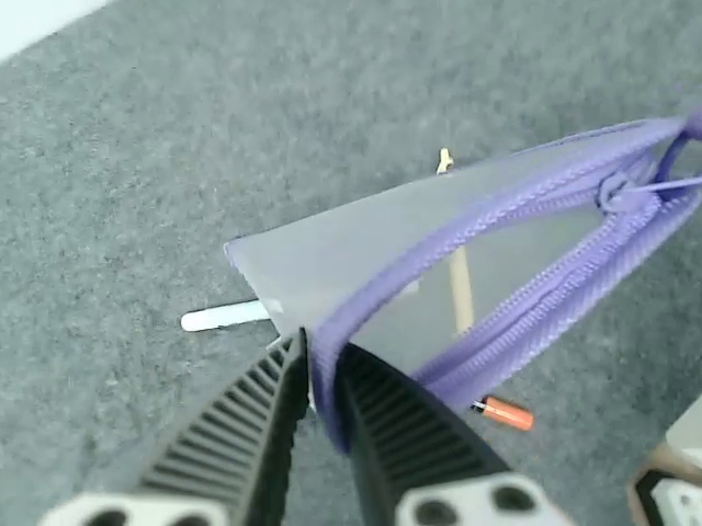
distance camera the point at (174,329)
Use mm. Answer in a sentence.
Relative to the camera, the point at (174,329) sits at a depth of 299 mm.
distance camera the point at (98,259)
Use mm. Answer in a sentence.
Relative to the camera, the point at (98,259) sits at a depth of 320 mm.
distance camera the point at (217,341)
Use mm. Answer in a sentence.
Relative to the camera, the point at (217,341) sits at a depth of 295 mm.
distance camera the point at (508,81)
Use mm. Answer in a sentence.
Relative to the camera, the point at (508,81) sits at a depth of 364 mm.
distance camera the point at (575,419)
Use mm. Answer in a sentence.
Relative to the camera, the point at (575,419) sits at a depth of 269 mm.
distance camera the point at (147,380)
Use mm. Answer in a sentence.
Relative to the camera, the point at (147,380) sits at a depth of 288 mm.
